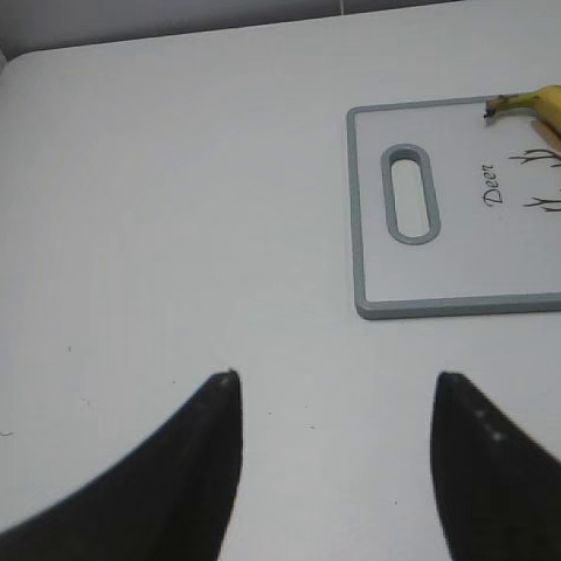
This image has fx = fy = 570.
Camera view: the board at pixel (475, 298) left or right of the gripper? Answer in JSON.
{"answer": "right"}
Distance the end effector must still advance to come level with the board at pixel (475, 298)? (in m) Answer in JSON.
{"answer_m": 0.256}
